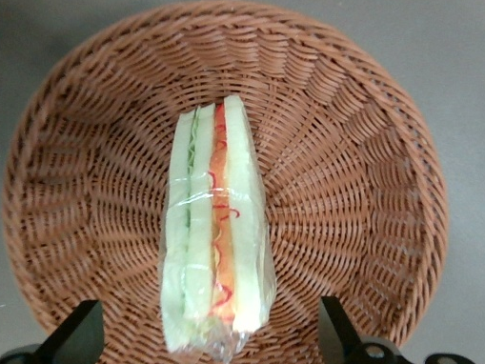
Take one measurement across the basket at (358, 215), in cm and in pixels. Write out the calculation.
True size ≈ 29.0 cm
Edges: (3, 200), (445, 200)
Size in the image = 445 - 3 = 442 px
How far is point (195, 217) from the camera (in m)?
0.196
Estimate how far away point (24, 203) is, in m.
0.249
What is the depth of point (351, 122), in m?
0.261
